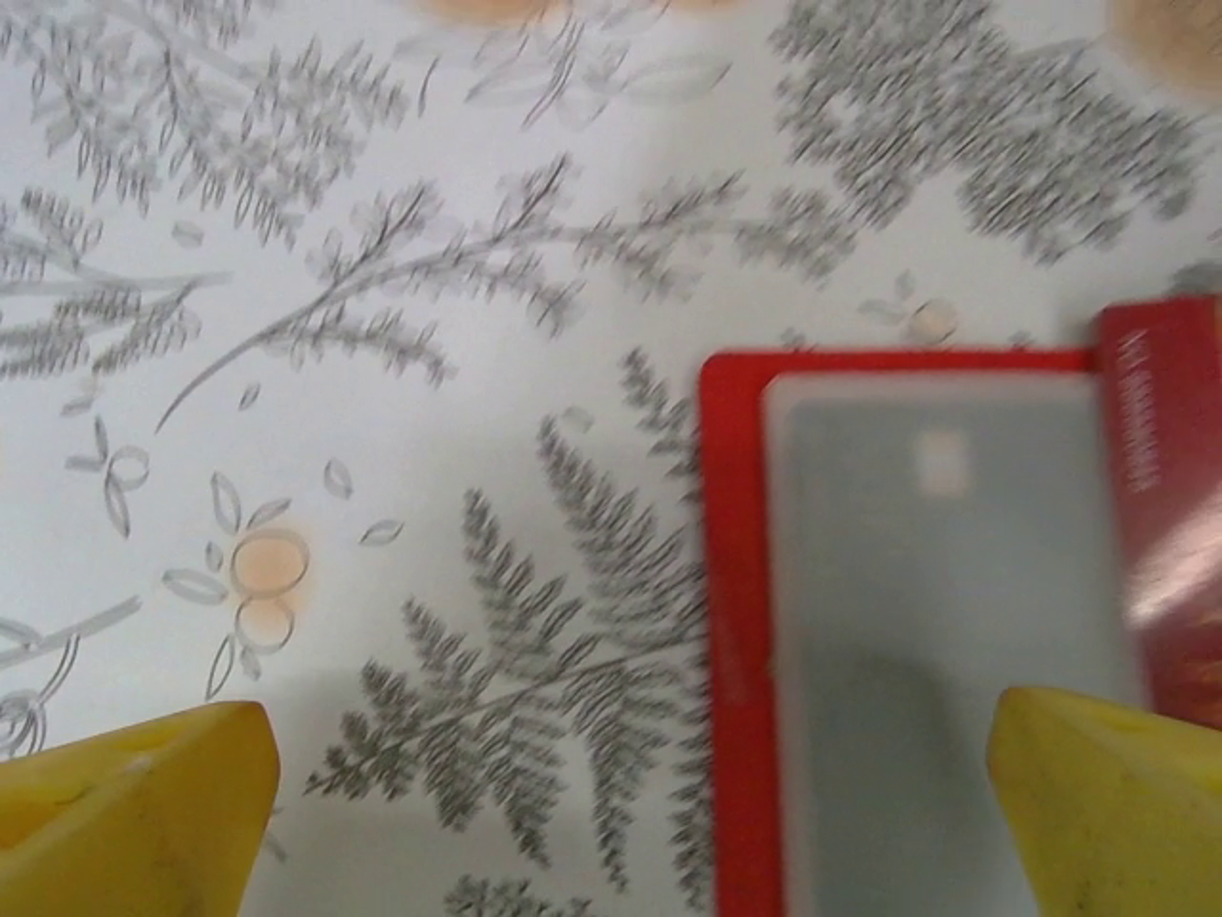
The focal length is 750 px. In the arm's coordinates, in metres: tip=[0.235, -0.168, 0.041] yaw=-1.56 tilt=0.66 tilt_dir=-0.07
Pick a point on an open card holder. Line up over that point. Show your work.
Open card holder: at (736, 633)
Where the gripper would land: (619, 703)
Error right in the image ≈ 0.019 m
Error up in the image ≈ 0.012 m
Image right, in the arm's axes = (cos(yaw), sin(yaw)) = (cos(-1.56), sin(-1.56)) = (0.011, -1.000)
Image up, in the arm's axes = (-sin(yaw), cos(yaw)) = (1.000, 0.011)
Move = error right · image right + error up · image up = 0.019 · (0.011, -1.000) + 0.012 · (1.000, 0.011) = (0.012, -0.019) m
New position = tip + move = (0.235, -0.168) + (0.012, -0.019) = (0.247, -0.187) m
Length of the move = √(0.012² + (-0.019)²) = 0.022 m
Already lined up (within 0.02 m)? 0.022 ≥ 0.02, so no
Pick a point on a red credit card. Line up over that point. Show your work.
Red credit card: at (1169, 518)
Where the gripper would land: (619, 703)
Error right in the image ≈ 0.093 m
Error up in the image ≈ 0.029 m
Image right, in the arm's axes = (cos(yaw), sin(yaw)) = (cos(-1.56), sin(-1.56)) = (0.011, -1.000)
Image up, in the arm's axes = (-sin(yaw), cos(yaw)) = (1.000, 0.011)
Move = error right · image right + error up · image up = 0.093 · (0.011, -1.000) + 0.029 · (1.000, 0.011) = (0.030, -0.093) m
New position = tip + move = (0.235, -0.168) + (0.030, -0.093) = (0.265, -0.261) m
Length of the move = √(0.030² + (-0.093)²) = 0.098 m
Already lined up (within 0.02 m)? 0.098 ≥ 0.02, so no
